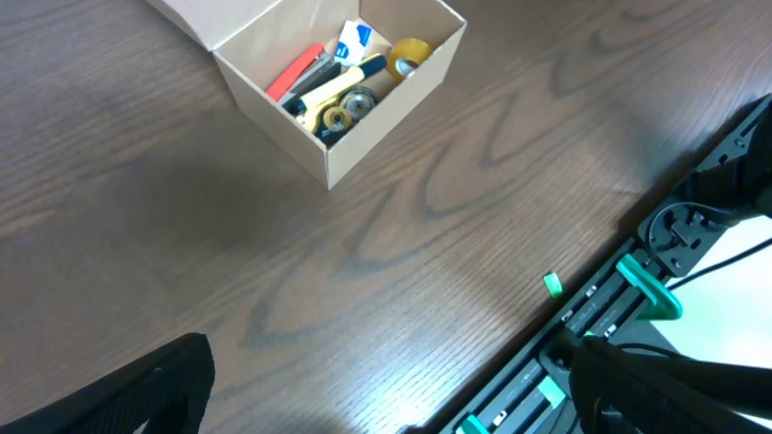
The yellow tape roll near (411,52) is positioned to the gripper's right.
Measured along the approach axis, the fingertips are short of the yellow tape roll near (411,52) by 14.7 in.
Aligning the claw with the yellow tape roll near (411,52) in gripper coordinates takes 0.9 in right and 1.9 in up.
